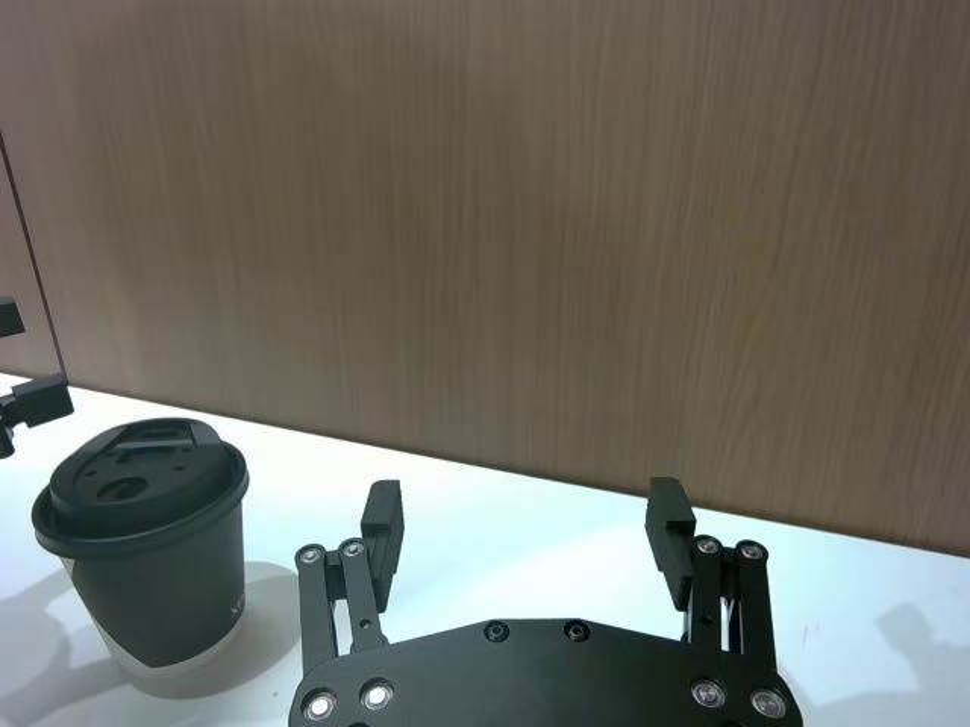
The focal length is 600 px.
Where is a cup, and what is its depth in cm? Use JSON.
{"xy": [144, 562], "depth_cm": 24.7}
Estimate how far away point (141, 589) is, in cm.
25.4
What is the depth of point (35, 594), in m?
0.338
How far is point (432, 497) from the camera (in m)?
0.436
